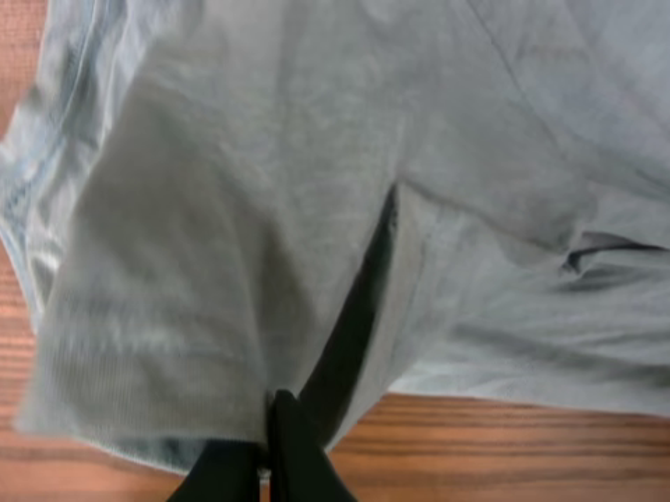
the move, not forward, that aims the claw at the cloth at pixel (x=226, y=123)?
[A] 0.017 m left, 0.037 m up [B] 0.017 m left, 0.037 m down
Answer: [A] 0.017 m left, 0.037 m up
How far forward must the end effector still travel before its fingertips come level with the cloth?
[A] 0.122 m [B] 0.060 m
Answer: [A] 0.122 m
